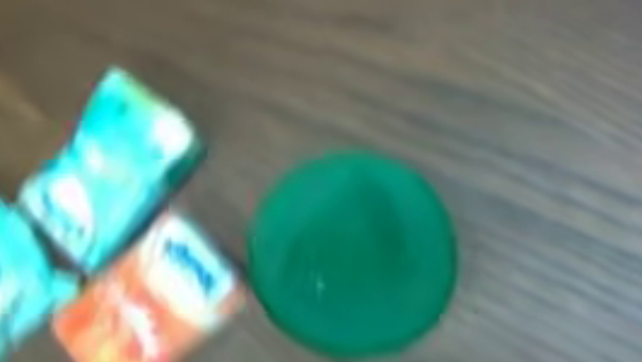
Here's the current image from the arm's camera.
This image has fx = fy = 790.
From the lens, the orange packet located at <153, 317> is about 31.2 centimetres away.
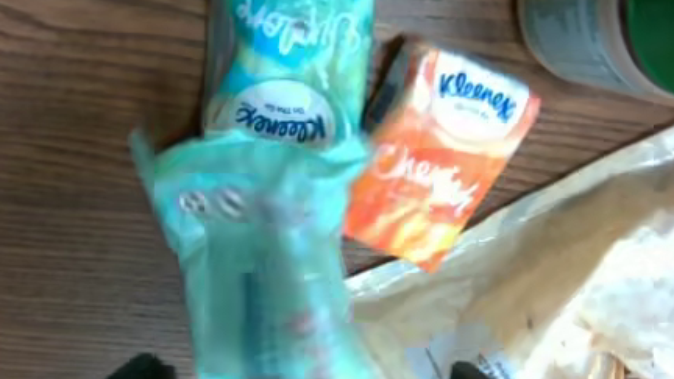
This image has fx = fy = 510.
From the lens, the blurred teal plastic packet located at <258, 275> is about 15.2 centimetres away.
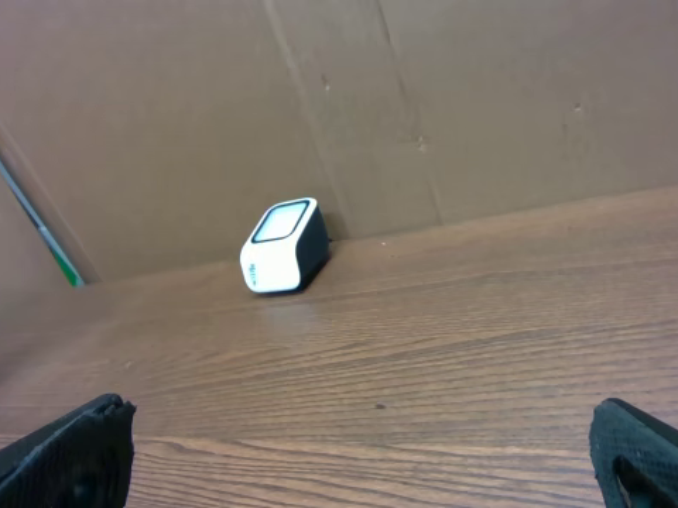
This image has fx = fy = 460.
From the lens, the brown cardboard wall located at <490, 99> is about 53.8 centimetres away.
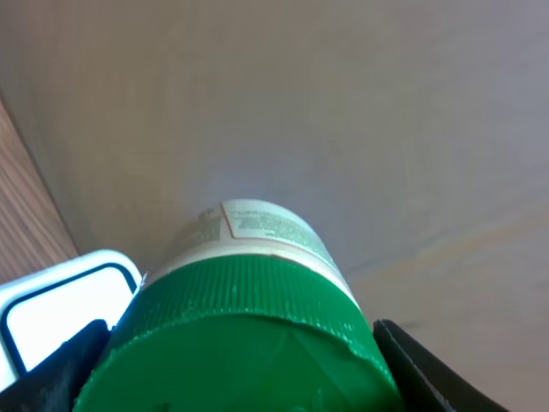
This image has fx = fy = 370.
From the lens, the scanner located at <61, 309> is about 21.7 centimetres away.
